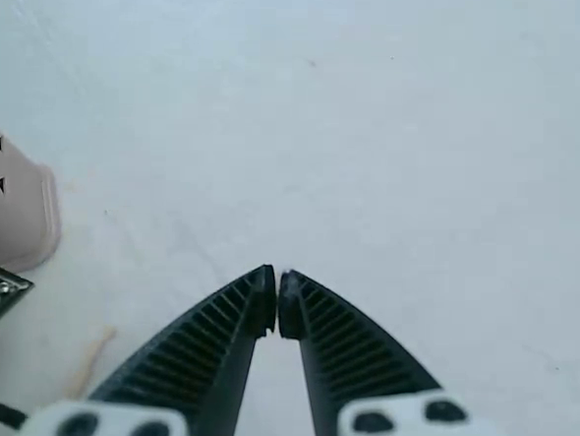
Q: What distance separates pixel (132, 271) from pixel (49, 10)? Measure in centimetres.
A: 23.4 centimetres
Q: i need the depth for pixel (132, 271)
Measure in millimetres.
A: 247 millimetres
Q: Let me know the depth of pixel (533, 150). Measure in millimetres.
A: 261 millimetres
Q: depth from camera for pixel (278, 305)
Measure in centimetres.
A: 12.6 centimetres
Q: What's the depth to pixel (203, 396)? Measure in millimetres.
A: 84 millimetres
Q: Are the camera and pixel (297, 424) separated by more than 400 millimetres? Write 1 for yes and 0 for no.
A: 0
